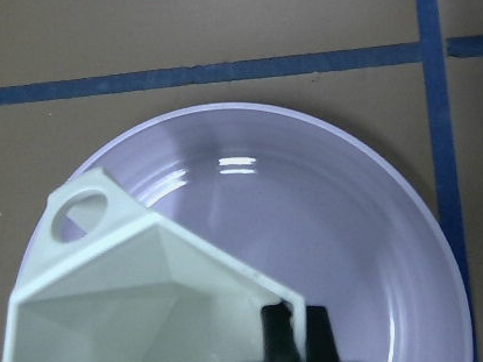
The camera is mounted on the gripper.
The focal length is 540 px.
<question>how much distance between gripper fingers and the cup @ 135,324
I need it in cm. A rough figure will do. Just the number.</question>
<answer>6</answer>
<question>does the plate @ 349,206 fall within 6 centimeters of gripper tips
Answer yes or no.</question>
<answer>No.</answer>
